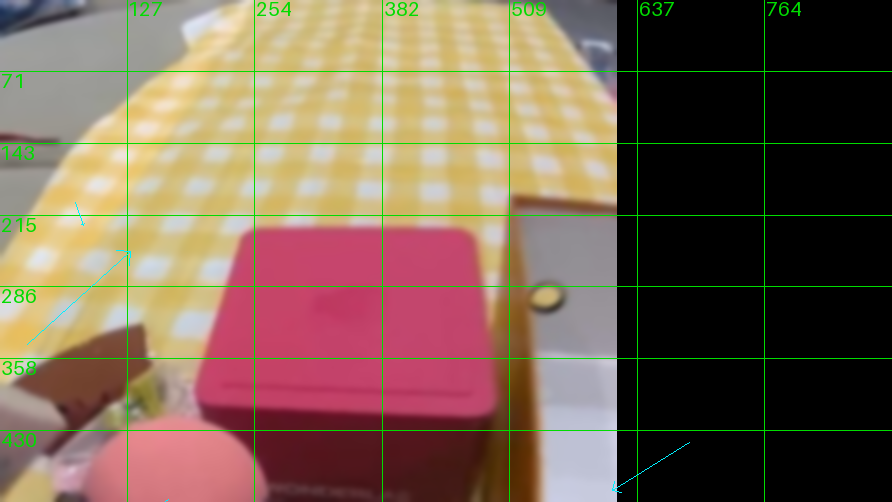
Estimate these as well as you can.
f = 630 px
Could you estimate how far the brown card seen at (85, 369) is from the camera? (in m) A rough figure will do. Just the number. 0.40
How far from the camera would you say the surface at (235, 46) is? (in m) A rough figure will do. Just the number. 0.90
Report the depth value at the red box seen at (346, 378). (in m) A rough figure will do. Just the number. 0.23
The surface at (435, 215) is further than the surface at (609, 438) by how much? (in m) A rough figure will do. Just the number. 0.19
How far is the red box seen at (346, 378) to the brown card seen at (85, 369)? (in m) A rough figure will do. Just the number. 0.23
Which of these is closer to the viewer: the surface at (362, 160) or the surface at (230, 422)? surface at (230, 422)
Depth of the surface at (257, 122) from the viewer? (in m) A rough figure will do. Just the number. 0.68
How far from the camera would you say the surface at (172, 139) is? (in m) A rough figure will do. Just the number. 0.67
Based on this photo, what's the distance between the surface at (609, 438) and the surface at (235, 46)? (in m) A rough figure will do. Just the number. 0.75
